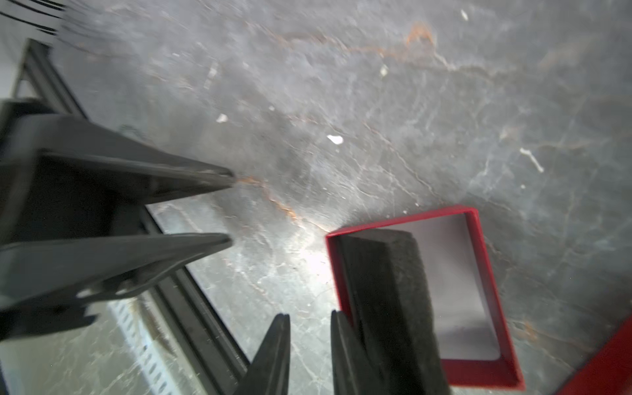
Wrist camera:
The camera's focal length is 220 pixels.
Which horizontal and vertical shift centers the end effector on the box at (479, 361)?
a. left: 0.100 m, up: 0.052 m
b. right: 0.100 m, down: 0.052 m
c. left: 0.100 m, down: 0.052 m
d. right: 0.100 m, up: 0.052 m
=> b
If we only count the gripper's forward direction, how far is the box at (479, 361) from the fingertips, in m?
=> 0.015 m
